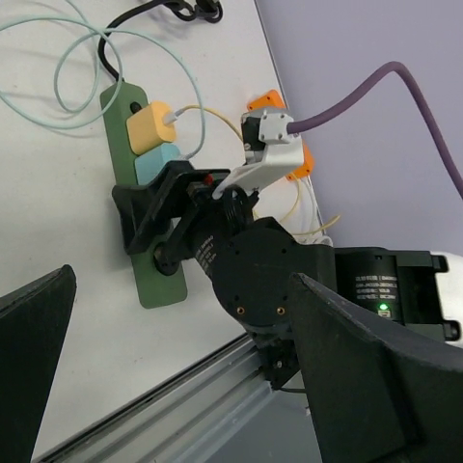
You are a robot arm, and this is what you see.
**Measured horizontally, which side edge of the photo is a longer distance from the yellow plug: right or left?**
Right.

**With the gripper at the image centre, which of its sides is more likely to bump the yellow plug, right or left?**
Left.

